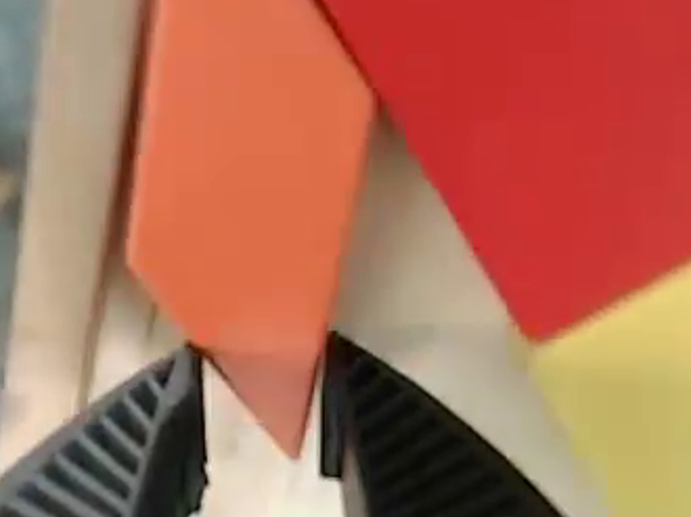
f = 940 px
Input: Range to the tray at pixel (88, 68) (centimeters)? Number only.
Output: 11.1
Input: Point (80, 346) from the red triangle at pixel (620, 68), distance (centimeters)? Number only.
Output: 7.7
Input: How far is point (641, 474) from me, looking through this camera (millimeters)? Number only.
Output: 139
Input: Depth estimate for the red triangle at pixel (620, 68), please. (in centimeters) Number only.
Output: 11.1
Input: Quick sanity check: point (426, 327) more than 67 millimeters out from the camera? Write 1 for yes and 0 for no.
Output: 1
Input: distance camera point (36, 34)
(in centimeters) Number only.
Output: 11.3
